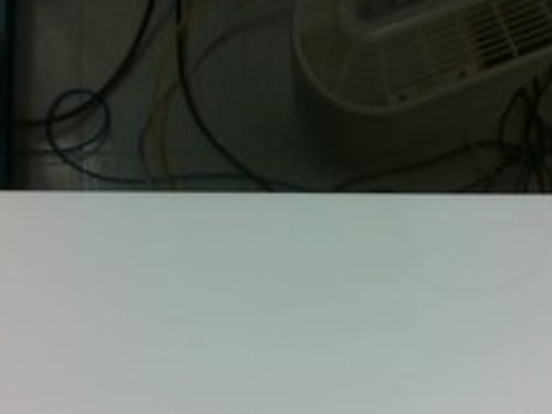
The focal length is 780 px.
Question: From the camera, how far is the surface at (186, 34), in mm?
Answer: 1459

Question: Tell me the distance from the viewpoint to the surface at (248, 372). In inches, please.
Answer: 17.6

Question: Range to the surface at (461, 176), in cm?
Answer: 141.0

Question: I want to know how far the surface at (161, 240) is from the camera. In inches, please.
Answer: 18.0

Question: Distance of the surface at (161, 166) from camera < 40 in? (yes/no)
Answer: No.

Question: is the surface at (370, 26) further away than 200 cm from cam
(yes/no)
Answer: No.

